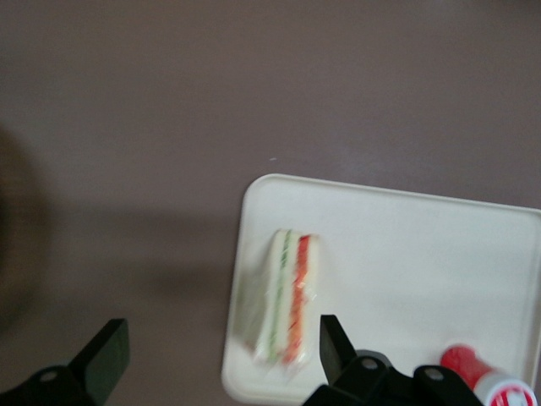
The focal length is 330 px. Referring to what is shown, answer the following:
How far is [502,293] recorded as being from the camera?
399mm

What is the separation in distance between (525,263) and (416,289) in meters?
0.140

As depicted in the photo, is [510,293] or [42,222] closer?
[42,222]

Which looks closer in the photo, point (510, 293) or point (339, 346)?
point (339, 346)

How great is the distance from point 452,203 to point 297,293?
222mm

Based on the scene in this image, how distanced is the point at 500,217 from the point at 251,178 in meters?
0.305

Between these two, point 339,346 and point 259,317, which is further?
point 259,317

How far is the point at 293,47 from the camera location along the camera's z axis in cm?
37.8

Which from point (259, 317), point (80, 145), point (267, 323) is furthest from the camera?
point (80, 145)

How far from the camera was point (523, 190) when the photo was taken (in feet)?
1.300

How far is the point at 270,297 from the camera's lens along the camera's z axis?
325mm

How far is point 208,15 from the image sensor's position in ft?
1.220

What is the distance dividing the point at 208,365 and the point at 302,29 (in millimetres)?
409

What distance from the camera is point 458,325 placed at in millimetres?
398

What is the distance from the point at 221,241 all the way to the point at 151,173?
0.111 metres

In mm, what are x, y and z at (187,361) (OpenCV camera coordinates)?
(-101, 182, 386)

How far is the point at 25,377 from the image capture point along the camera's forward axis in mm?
378

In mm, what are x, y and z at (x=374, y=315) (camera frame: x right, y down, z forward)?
(122, 130, 393)

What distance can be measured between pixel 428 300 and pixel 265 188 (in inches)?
9.40

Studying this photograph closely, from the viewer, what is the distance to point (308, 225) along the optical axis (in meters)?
0.385

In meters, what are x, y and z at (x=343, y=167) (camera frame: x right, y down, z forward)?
(0.083, -0.046, 0.385)

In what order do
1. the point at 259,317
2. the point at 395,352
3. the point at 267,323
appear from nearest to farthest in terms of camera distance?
the point at 267,323, the point at 259,317, the point at 395,352

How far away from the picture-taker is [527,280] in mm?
400
